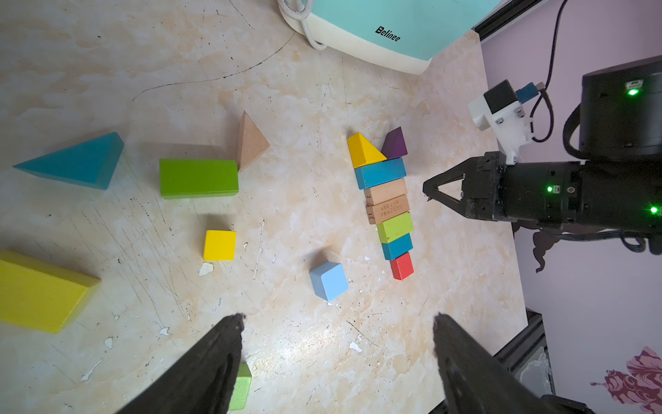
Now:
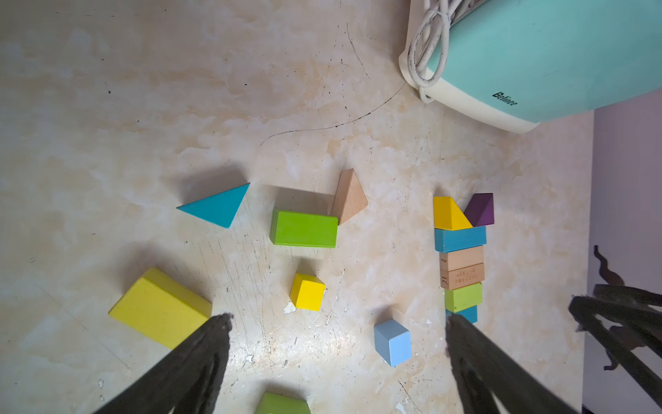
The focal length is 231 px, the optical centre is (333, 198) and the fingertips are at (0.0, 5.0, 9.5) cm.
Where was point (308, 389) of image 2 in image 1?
[245, 349]
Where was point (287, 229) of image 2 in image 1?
[174, 178]
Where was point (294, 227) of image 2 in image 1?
[183, 175]
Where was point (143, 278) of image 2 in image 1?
out of view
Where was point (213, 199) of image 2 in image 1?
[68, 154]
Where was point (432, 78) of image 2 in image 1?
[304, 9]
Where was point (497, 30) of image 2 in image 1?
out of view
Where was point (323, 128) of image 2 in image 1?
[209, 79]
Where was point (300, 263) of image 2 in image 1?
[209, 220]
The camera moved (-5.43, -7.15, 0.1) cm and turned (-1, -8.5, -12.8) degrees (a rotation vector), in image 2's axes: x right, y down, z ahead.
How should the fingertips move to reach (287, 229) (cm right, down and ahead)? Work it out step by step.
Match in image 1: (174, 178)
Lens distortion: small
Without the rotation = (174, 178) rotated by (1, 8.5, 12.8) degrees = (227, 147)
Disparity in y = 147 - 229 = -82 px
Pixels from centre = 147 - 198 = -51 px
Depth = (focal length * move down - pixels from centre * move ahead) / disparity = (231 * (-7.15) - (-51) * 0.1) / (-82) = (-1651.65 - (-5.1)) / (-82) = -1646.55 / (-82) = 20.1 cm
Right of the camera: about -4.0 cm
Down from the camera: about 2.5 cm
From the fingertips = (right, down, depth) - fingertips = (-4.0, 2.5, 20.1) - (0.0, 5.0, 9.5) = (-4.0, -2.5, 10.6) cm
Would closing now pinch that exact spot? no
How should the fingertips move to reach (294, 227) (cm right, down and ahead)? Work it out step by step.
Match in image 1: (183, 175)
Lens distortion: small
Without the rotation = (183, 175) rotated by (1, 8.5, 12.8) degrees = (235, 146)
Disparity in y = 146 - 227 = -81 px
Pixels from centre = 146 - 198 = -52 px
Depth = (focal length * move down - pixels from centre * move ahead) / disparity = (231 * (-7.15) - (-52) * 0.1) / (-81) = (-1651.65 - (-5.2)) / (-81) = -1646.45 / (-81) = 20.3 cm
Right of the camera: about -3.4 cm
Down from the camera: about 2.3 cm
From the fingertips = (right, down, depth) - fingertips = (-3.4, 2.3, 20.3) - (0.0, 5.0, 9.5) = (-3.4, -2.7, 10.8) cm
Would closing now pinch that exact spot? no
